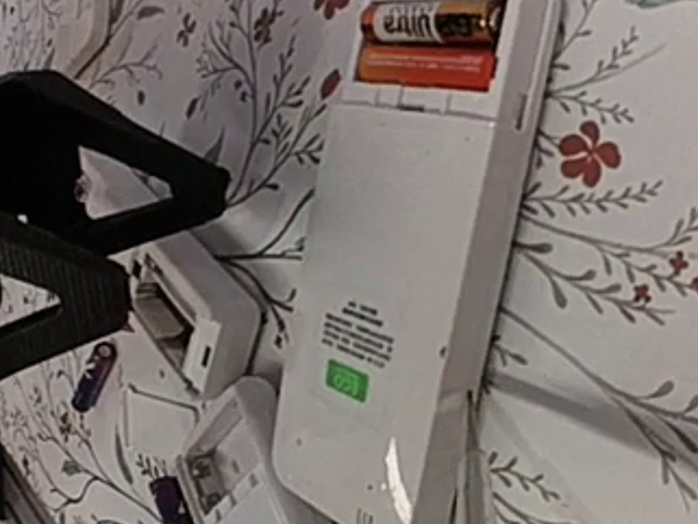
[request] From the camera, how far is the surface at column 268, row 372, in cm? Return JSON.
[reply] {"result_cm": 22.9}
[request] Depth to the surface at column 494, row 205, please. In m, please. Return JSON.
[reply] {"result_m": 0.154}
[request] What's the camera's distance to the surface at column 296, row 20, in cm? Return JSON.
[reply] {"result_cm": 23.0}
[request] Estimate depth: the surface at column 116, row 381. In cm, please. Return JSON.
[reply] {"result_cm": 32.1}
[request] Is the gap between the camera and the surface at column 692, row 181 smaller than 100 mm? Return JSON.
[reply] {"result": false}
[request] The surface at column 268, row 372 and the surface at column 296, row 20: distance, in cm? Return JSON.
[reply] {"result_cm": 11.1}
